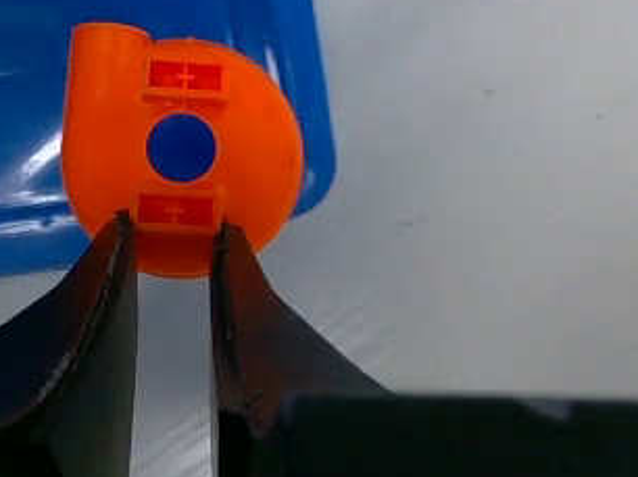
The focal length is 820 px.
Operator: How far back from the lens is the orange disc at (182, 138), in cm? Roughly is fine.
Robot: Estimated at 15 cm.
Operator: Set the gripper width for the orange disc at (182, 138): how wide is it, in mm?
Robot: I'd put it at 46 mm.
